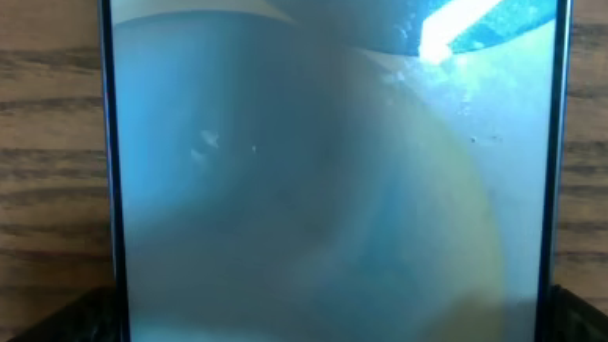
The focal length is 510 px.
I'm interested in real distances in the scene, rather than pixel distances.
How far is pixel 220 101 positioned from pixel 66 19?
33mm

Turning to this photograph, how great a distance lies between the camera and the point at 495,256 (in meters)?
0.09

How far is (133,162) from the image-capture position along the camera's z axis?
0.281ft

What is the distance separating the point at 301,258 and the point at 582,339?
4.6 cm

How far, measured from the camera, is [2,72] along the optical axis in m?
0.09

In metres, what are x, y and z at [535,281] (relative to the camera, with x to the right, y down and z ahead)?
(0.040, 0.019, 0.088)

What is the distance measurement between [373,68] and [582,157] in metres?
0.04

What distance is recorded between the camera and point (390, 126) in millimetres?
83

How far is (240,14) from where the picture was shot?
0.262 feet

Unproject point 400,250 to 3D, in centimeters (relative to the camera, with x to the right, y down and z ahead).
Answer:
(1.6, 1.3, 8.8)

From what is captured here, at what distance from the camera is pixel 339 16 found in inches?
3.13

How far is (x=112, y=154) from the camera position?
0.283 feet

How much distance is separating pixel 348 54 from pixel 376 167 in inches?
0.75

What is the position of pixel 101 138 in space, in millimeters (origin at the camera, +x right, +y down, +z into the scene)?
(-37, -6, 94)

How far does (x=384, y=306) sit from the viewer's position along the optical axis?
0.295 feet

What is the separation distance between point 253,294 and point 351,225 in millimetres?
21

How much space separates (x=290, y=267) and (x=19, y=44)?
0.06m

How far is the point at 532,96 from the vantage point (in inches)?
3.19
